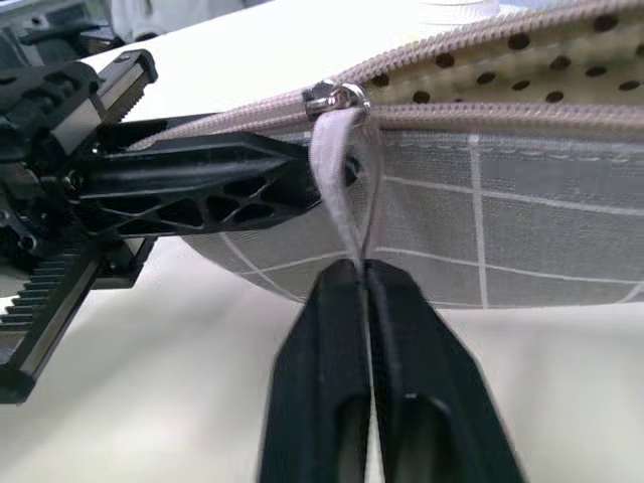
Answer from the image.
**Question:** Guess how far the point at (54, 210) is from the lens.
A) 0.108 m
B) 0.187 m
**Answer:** A

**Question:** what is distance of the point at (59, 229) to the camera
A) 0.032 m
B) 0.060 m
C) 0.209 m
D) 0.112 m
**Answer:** D

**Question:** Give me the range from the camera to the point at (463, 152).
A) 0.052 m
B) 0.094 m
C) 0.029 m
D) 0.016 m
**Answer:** B

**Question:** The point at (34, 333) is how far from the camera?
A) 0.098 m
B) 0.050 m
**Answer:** A

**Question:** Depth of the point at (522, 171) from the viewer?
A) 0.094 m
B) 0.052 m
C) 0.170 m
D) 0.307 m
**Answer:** A

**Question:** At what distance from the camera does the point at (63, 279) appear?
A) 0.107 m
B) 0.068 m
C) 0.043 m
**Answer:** A

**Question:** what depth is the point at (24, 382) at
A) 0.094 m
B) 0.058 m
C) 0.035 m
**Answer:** A

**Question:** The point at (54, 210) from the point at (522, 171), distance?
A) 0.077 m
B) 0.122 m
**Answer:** B

